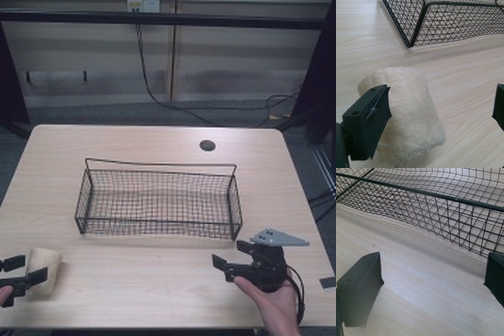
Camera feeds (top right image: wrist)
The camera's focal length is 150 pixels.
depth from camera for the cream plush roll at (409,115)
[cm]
12.1 cm or so.
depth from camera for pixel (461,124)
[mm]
The depth is 200 mm.
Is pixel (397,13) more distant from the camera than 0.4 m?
No.
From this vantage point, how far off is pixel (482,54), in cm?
Somewhere near 29.5 cm.
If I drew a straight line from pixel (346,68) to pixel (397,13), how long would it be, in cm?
It's about 14.8 cm.
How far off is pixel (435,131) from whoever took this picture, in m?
0.121 m or so.
